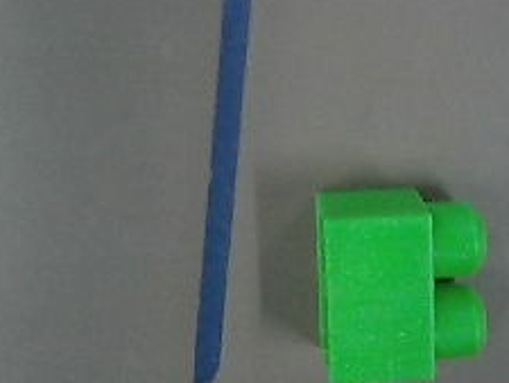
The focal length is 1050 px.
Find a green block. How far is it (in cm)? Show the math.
Position in the image: (390, 245)
Edges: (399, 188), (406, 381)
Size in the image = √((406 - 399)² + (381 - 188)²) = 193 px
True size ≈ 6.8 cm
Distance = focal length · true size / size in the image = 1050 · 6.8 / 193 = 37.0 cm
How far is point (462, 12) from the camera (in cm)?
37.7
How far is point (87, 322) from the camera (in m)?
0.40
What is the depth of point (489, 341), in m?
0.40
